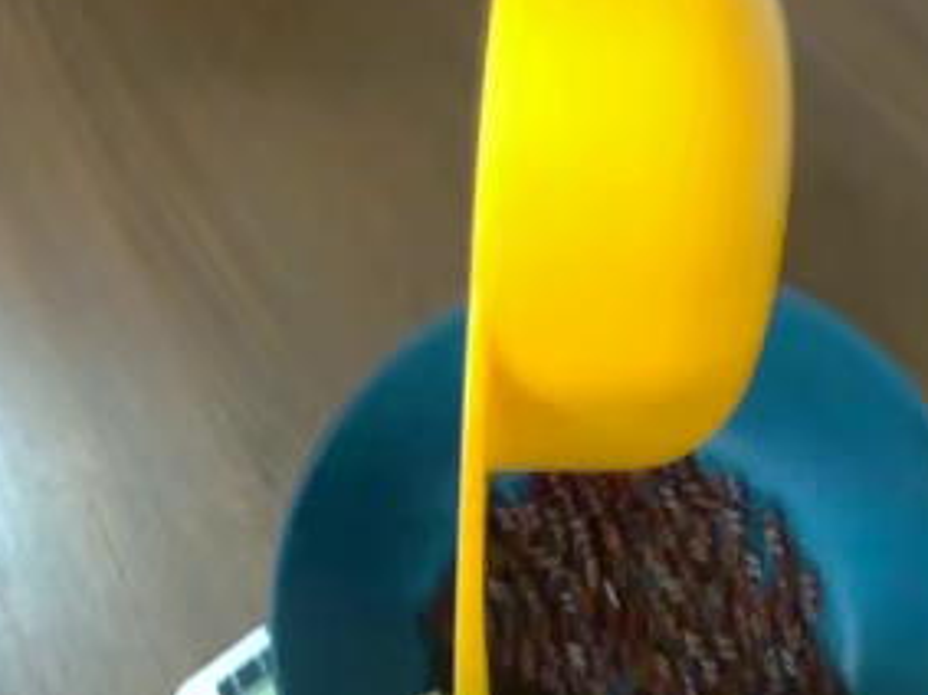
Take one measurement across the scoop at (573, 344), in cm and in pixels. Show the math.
Actual span ≈ 2.7 cm
Endpoints: (471, 338), (756, 357)
Span in the image = √((756 - 471)² + (357 - 338)²) = 286 px
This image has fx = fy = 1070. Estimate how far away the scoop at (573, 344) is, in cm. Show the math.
Depth = focal length × actual span / span in the image = 1070 × 2.7 / 286 = 10.1 cm
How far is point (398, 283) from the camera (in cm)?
42.9
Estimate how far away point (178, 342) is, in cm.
43.7
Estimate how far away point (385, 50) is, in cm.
49.3
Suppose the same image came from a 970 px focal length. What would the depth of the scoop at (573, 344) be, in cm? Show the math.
Depth = focal length × actual span / span in the image = 970 × 2.7 / 286 = 9.2 cm
